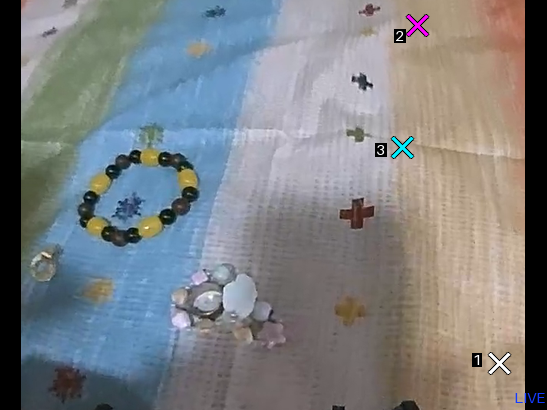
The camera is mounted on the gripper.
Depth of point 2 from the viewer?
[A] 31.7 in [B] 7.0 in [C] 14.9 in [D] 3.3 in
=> C
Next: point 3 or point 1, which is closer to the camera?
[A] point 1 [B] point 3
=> A
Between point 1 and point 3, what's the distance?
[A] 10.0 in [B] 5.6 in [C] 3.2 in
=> B
